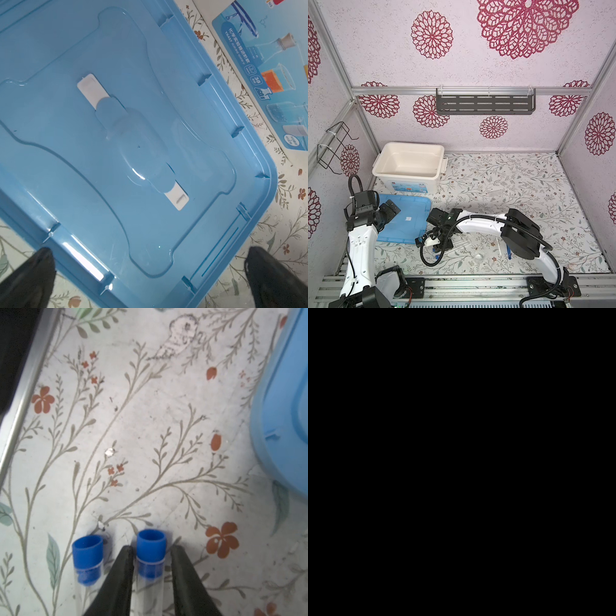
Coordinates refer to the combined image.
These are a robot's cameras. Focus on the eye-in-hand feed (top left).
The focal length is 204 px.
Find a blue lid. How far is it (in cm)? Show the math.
Pixel: (81, 125)
Edge pixels: (7, 225), (192, 30)
Apparent size = sqrt((192 - 7)**2 + (225 - 30)**2) = 269 px
Physical size ~ 25.0 cm
Distance = focal length * physical size / apparent size = 204 * 25.0 / 269 = 19.0 cm
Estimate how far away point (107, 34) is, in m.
0.205
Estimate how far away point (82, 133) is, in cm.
19.8
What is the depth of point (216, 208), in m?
0.250
